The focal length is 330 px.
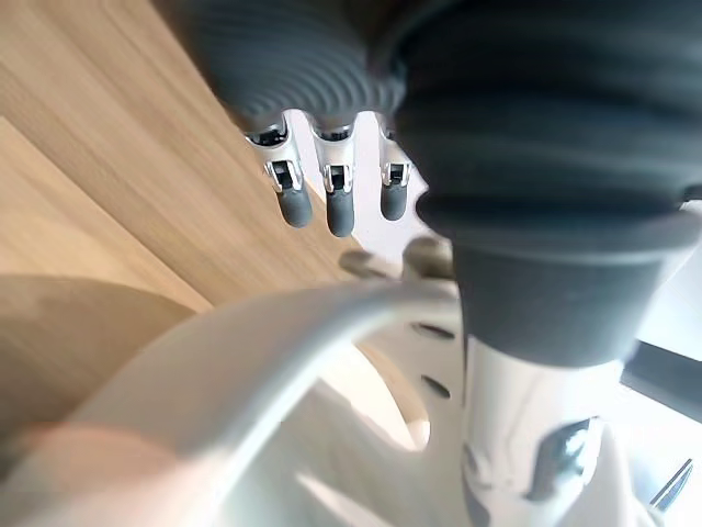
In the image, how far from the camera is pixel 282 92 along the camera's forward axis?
75 millimetres

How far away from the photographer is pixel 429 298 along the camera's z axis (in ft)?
0.332

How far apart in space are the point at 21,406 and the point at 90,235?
2.50 inches

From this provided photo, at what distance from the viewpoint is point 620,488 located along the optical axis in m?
0.111

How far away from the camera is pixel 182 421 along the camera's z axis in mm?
88

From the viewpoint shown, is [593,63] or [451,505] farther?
[451,505]

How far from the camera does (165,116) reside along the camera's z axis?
0.408 feet

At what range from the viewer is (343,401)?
0.184 m

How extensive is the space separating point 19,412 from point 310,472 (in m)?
0.115

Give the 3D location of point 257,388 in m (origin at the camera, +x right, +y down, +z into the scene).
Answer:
(-0.027, 0.029, 0.086)

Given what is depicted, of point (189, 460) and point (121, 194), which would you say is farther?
point (121, 194)

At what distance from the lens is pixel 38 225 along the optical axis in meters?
0.111

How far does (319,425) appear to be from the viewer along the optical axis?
0.171 metres

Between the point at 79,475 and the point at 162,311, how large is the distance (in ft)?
0.183

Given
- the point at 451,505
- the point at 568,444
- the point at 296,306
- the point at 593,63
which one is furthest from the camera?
the point at 451,505

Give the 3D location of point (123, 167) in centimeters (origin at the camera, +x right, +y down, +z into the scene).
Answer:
(-8.7, -3.9, 12.1)

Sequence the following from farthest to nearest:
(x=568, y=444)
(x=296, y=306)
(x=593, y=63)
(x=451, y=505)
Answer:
(x=451, y=505), (x=296, y=306), (x=568, y=444), (x=593, y=63)

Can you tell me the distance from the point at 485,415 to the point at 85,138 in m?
0.152

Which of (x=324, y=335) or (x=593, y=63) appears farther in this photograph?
(x=324, y=335)

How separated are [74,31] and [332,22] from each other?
117mm

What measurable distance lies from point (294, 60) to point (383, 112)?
2.1cm

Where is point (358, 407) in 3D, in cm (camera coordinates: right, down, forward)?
(-0.2, 7.4, 18.5)

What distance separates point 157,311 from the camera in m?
0.129
